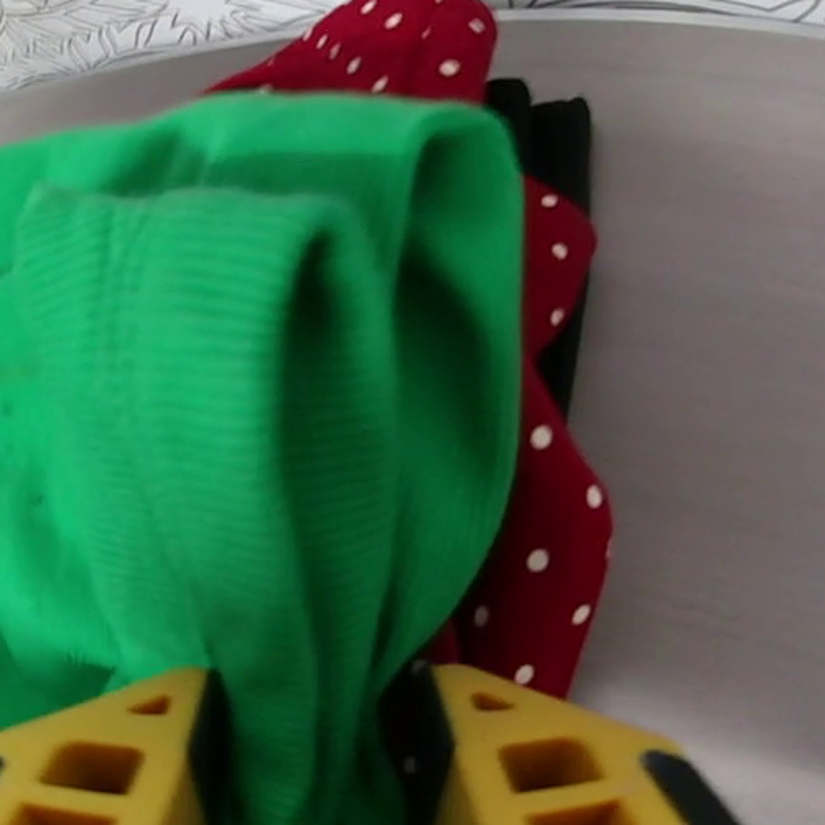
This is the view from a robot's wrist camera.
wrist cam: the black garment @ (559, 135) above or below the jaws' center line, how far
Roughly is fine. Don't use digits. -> up by sixty-three millimetres
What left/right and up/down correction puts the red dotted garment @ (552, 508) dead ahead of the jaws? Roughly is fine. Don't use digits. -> right by thirty millimetres; up by twenty-two millimetres
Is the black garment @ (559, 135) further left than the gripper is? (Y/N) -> N
